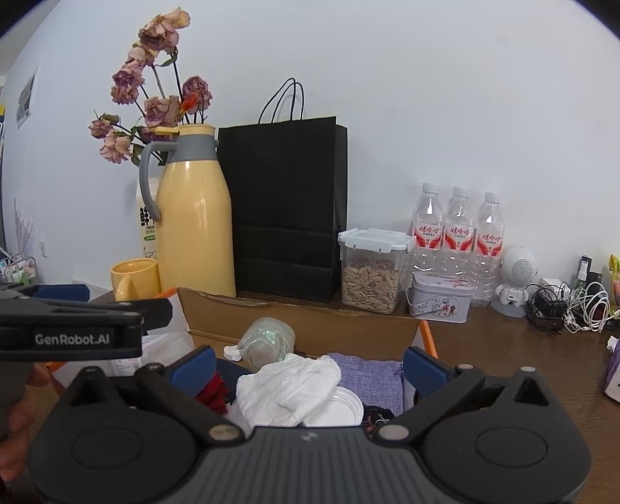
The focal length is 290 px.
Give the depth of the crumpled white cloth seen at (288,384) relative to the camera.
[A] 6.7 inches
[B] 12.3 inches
[A] 6.7 inches
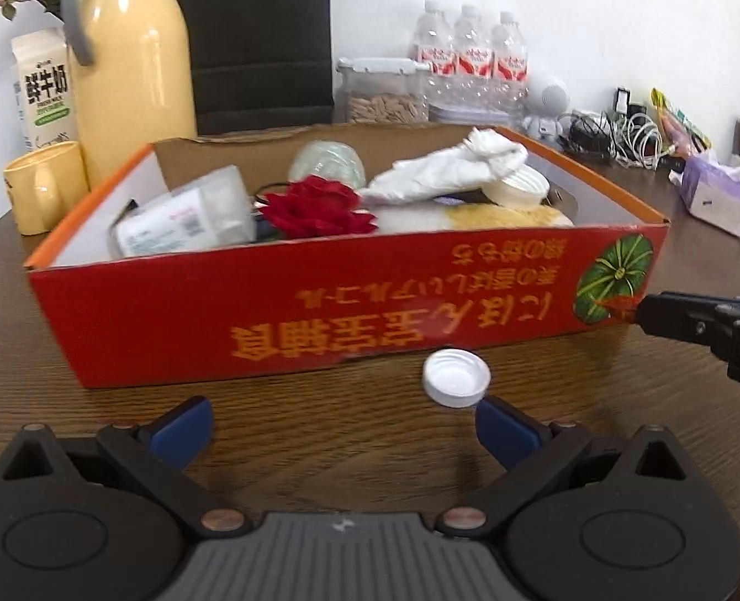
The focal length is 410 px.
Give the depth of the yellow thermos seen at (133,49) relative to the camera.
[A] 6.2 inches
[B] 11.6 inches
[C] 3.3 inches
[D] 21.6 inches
[B] 11.6 inches
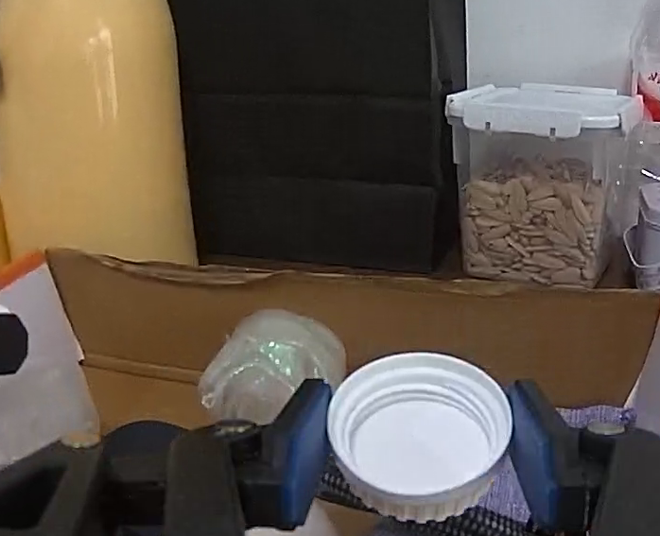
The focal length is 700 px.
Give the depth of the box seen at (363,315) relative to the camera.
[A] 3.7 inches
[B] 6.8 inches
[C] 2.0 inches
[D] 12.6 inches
[D] 12.6 inches
